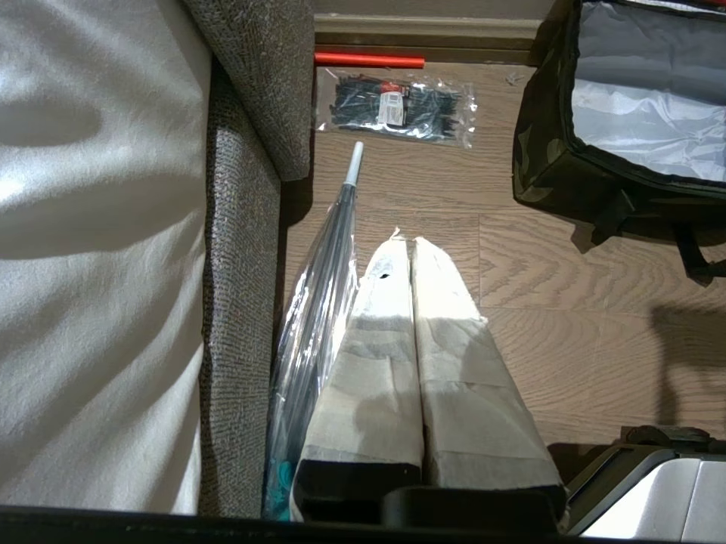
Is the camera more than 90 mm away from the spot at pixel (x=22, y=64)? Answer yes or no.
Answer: Yes.
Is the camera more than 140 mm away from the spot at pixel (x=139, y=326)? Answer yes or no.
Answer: Yes.
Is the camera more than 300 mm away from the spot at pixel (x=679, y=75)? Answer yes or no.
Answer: Yes.
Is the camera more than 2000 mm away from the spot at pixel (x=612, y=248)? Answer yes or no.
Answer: No.
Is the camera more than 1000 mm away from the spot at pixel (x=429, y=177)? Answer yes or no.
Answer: No.
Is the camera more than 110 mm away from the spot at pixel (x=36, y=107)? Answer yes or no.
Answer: Yes.
